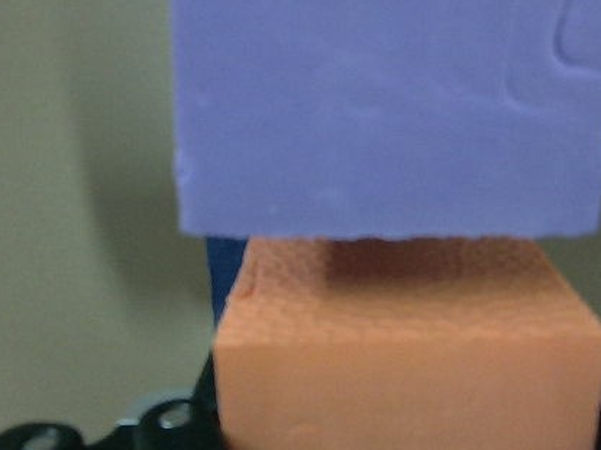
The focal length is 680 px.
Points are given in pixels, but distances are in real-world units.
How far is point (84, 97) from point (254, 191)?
0.247 ft

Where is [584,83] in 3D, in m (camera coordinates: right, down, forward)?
(0.036, -0.018, 0.084)

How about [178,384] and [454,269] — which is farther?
[178,384]

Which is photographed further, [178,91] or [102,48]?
[102,48]

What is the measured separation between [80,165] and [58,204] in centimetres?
1.1

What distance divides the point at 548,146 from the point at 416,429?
0.154 feet

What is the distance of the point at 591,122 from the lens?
8.5 cm

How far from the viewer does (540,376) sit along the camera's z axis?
0.100m

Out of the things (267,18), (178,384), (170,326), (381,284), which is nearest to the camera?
(267,18)

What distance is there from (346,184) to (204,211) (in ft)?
0.063

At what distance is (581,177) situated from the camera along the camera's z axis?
0.287ft

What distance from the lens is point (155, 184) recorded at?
0.507ft

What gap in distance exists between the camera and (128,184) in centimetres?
15.5

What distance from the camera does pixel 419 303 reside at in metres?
0.107

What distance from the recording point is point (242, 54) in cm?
8.4

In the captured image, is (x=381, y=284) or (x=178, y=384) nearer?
(x=381, y=284)

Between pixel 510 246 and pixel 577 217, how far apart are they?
0.034 m

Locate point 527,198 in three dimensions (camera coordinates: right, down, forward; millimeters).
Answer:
(30, -3, 89)

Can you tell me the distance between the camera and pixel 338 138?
0.286 ft

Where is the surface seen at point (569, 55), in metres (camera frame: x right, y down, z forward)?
(0.034, -0.021, 0.083)

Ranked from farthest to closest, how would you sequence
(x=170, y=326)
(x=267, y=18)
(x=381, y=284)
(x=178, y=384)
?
(x=170, y=326), (x=178, y=384), (x=381, y=284), (x=267, y=18)

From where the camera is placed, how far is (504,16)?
81 millimetres
